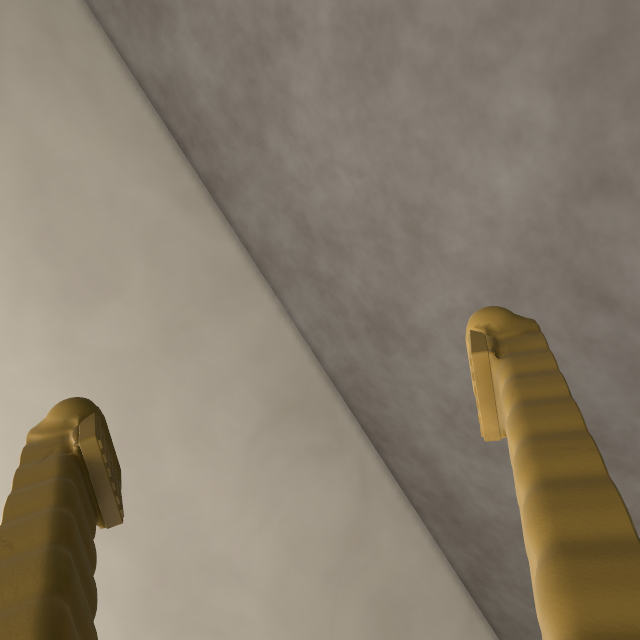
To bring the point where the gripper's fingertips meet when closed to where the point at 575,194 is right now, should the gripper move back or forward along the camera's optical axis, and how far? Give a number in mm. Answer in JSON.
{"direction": "forward", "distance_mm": 973}

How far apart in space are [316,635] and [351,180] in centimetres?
154.0

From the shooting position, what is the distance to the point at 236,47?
5.176 ft

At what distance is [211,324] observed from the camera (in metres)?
1.97

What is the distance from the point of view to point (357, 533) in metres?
2.18

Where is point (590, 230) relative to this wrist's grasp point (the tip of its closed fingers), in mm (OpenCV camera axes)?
(583, -221, 996)

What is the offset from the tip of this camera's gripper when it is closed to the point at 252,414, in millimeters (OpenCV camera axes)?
(-222, 295, 1772)

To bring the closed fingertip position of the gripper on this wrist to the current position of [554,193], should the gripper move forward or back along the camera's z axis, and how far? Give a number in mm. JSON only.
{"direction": "forward", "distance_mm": 1001}

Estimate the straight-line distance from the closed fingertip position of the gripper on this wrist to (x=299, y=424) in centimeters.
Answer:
191.0

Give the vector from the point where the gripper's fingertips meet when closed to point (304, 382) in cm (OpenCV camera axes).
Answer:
(-4.7, 20.0, 191.9)

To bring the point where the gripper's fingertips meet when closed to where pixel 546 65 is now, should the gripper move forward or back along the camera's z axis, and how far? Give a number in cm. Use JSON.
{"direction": "forward", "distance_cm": 86.9}

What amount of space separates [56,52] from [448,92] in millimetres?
1274

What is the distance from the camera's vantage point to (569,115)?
112.5 centimetres

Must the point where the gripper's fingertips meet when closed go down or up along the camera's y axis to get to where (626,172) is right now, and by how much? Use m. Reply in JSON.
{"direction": "up", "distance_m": 0.315}

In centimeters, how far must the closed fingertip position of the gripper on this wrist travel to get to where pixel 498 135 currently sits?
116.3

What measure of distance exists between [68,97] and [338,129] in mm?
904

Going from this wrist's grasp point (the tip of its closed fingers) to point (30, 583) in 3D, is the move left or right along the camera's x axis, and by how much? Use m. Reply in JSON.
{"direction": "left", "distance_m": 0.047}

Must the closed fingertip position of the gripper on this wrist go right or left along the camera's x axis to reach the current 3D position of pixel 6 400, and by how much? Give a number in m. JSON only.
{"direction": "left", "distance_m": 0.840}

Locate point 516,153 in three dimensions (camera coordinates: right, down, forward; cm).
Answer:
(41.9, -35.5, 123.7)

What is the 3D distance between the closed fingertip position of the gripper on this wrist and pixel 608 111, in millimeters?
1090
